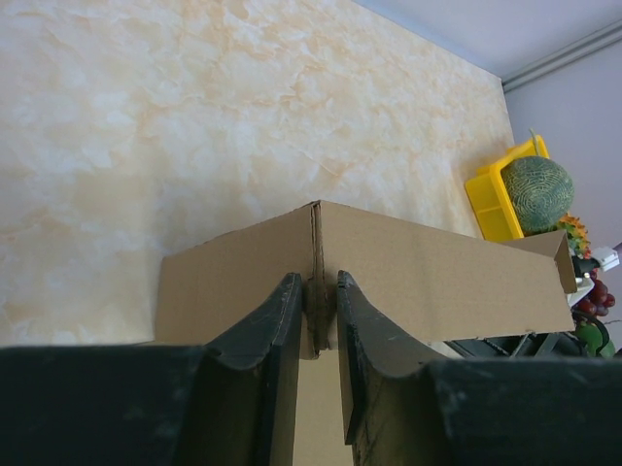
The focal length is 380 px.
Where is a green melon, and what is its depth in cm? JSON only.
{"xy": [540, 189], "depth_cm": 55.5}
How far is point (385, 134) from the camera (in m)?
0.501
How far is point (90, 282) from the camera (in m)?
0.256
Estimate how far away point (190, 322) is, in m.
0.225
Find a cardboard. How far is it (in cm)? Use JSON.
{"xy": [445, 285], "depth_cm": 19.7}
